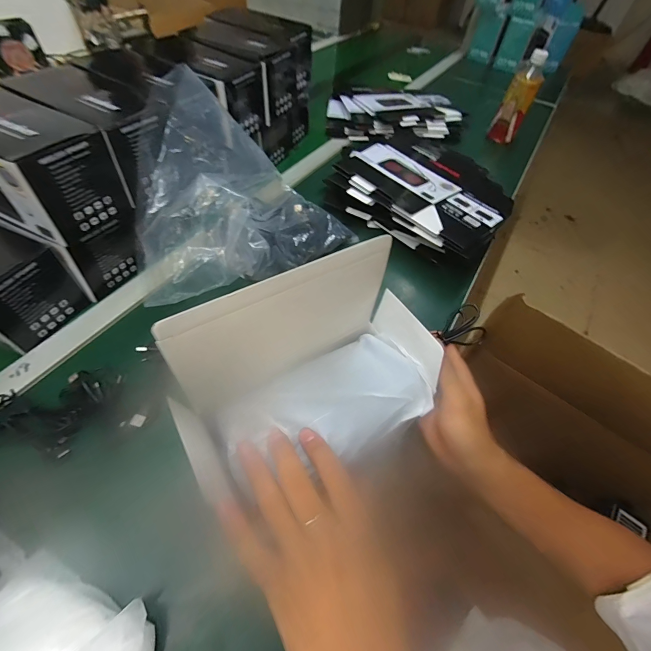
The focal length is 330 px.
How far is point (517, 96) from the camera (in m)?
0.79
